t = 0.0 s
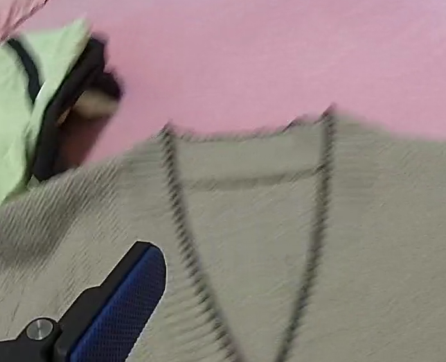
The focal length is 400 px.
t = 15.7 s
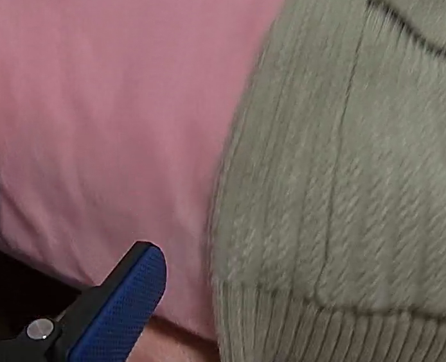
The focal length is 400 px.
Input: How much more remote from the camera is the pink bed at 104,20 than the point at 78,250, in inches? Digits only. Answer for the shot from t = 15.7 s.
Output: 1.1
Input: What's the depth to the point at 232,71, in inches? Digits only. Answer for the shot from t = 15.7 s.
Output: 7.5
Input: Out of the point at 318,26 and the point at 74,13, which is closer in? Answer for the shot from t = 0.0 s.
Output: point at 318,26
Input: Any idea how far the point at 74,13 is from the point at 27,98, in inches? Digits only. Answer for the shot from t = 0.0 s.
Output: 18.4
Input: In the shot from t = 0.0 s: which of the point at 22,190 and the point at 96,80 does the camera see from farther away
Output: point at 96,80
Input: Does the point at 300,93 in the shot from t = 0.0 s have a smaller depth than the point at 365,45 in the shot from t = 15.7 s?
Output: No
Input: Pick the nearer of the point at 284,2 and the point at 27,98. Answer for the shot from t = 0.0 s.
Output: point at 27,98
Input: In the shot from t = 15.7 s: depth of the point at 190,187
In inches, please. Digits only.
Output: 6.6
